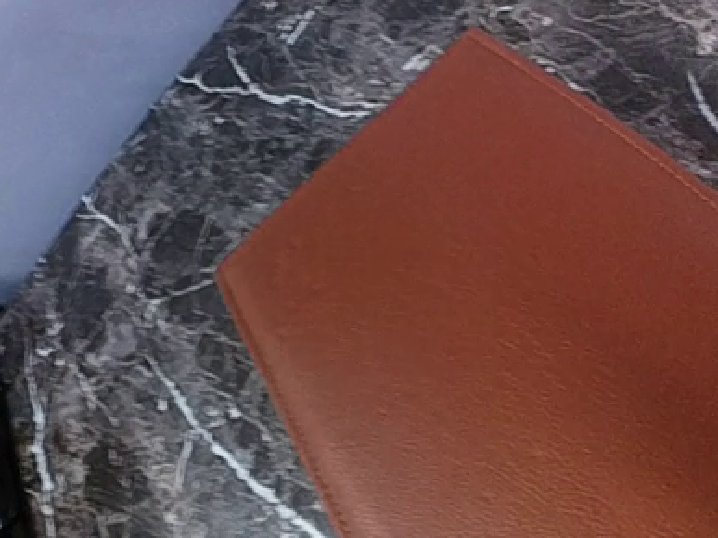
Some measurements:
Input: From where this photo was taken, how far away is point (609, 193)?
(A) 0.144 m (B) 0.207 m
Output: (B) 0.207 m
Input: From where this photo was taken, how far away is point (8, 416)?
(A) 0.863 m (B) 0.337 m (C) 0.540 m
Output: (C) 0.540 m
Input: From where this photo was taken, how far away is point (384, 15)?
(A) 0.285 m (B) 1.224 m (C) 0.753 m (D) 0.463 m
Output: (D) 0.463 m
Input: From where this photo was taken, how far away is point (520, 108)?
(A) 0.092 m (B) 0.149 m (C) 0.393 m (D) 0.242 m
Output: (D) 0.242 m
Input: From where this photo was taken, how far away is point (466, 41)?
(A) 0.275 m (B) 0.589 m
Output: (A) 0.275 m
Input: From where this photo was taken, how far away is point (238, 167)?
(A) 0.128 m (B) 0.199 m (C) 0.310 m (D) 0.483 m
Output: (D) 0.483 m
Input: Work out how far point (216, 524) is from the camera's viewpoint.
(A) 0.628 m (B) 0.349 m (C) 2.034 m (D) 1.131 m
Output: (B) 0.349 m
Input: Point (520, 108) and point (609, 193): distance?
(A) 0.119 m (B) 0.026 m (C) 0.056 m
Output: (C) 0.056 m
